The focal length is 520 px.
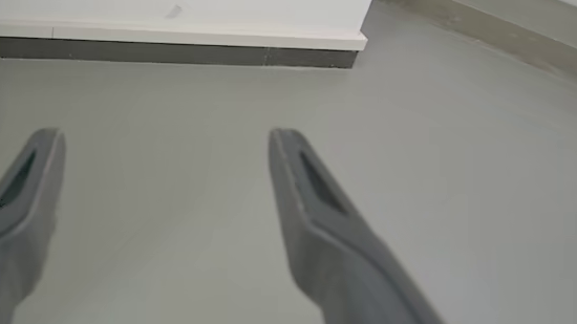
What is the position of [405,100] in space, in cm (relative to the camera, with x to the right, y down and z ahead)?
(21.2, -11.9, 104.7)

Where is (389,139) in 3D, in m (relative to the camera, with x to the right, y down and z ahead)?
(0.164, -0.040, 0.941)

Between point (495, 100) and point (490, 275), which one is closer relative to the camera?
point (490, 275)

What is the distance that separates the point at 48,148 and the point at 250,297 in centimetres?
56.4

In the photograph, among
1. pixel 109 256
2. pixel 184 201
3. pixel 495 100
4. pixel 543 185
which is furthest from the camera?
pixel 495 100

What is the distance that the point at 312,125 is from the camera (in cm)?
91.1

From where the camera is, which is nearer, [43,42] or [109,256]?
[109,256]

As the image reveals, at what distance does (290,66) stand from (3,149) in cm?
56.7

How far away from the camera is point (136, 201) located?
27.08 inches

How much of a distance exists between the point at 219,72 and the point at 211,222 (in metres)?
0.364

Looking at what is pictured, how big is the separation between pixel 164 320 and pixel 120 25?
535 millimetres

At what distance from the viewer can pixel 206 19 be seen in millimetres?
916

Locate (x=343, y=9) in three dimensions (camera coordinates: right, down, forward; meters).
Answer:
(0.099, -0.282, 0.989)

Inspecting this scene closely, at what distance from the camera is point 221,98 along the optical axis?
2.981ft

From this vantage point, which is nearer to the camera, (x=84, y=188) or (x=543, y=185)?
(x=84, y=188)

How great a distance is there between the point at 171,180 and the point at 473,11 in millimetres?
899

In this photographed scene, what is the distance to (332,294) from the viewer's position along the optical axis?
0.088m

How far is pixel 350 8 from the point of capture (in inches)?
39.12

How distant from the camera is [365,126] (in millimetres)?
952

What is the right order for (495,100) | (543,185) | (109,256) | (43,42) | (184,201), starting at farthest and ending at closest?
(495,100) > (543,185) > (43,42) > (184,201) > (109,256)

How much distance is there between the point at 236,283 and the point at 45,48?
551 mm

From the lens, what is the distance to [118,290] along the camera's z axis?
1.917ft

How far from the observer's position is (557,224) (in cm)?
88.6
